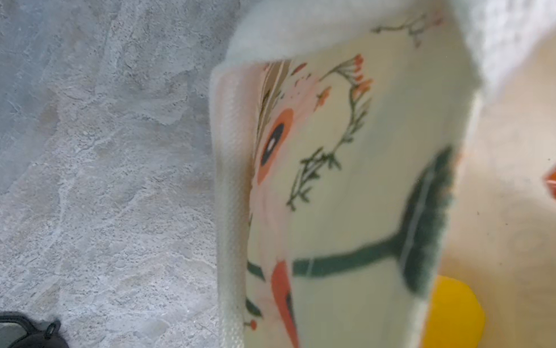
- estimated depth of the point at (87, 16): 34.8 centimetres
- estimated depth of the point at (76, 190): 31.5 centimetres
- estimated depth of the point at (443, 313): 25.9 centimetres
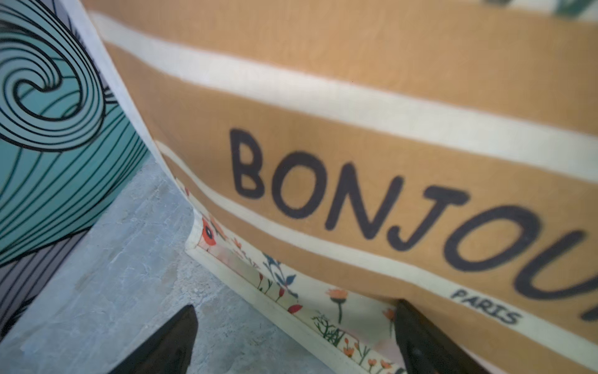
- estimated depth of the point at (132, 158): 31.2 centimetres
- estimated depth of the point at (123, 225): 21.5 centimetres
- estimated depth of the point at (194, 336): 8.9 centimetres
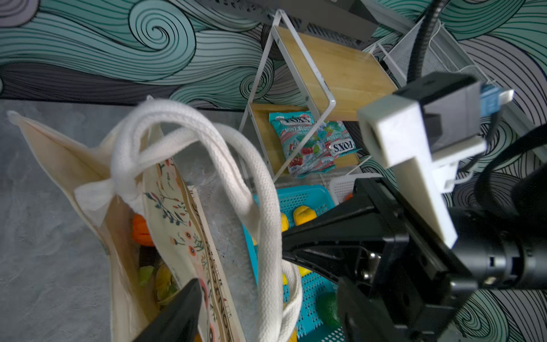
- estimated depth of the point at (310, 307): 46.5 centimetres
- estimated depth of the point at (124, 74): 49.2 centimetres
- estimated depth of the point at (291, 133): 43.8 centimetres
